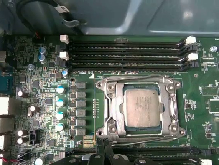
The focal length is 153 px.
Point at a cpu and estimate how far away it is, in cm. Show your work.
Location: (143, 109)
Opposite edges: (141, 89), (141, 127)
Size in pixels = 127 - 89 = 38 px
Physical size ≈ 4.3 cm
Distance = focal length × physical size / size in pixels = 153 × 4.3 / 38 = 17.3 cm
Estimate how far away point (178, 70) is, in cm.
18.5
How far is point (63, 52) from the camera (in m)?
0.167
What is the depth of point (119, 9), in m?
0.154
